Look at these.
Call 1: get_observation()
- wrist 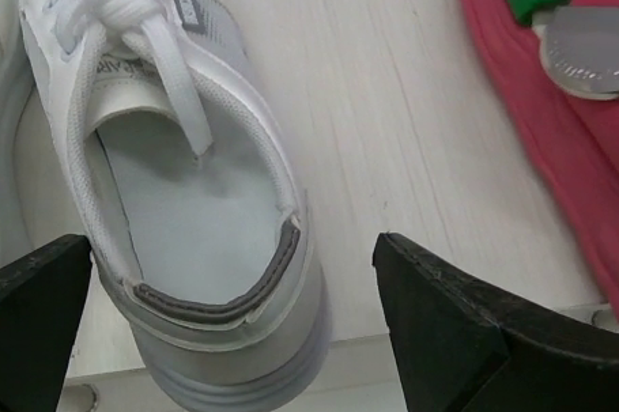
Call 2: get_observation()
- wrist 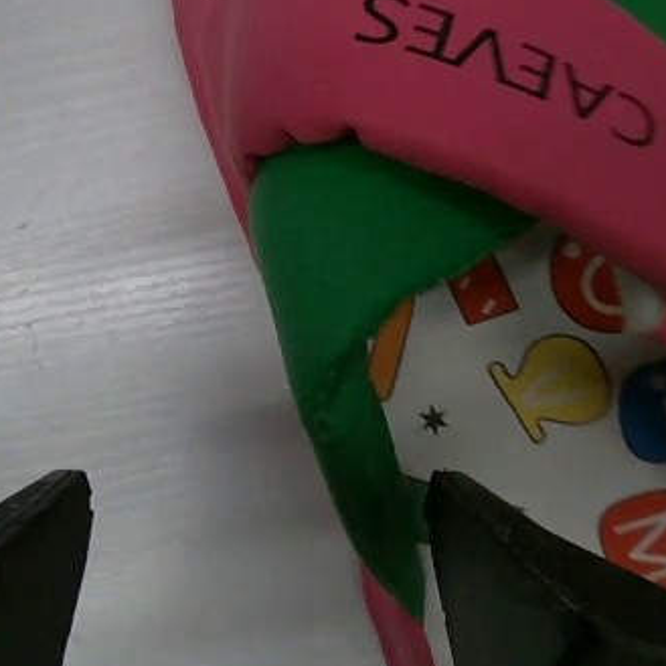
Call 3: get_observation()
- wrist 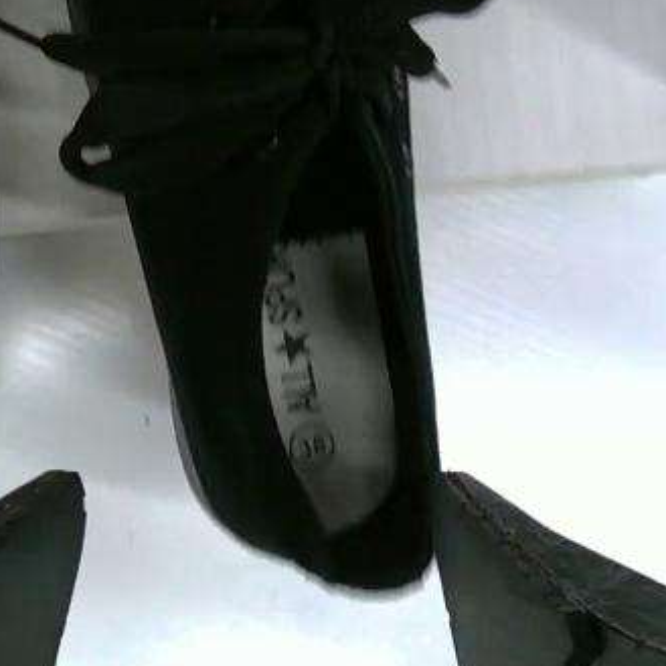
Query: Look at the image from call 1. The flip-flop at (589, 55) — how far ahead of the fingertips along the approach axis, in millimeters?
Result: About 62mm.
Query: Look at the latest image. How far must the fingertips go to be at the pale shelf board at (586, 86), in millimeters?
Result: About 194mm.
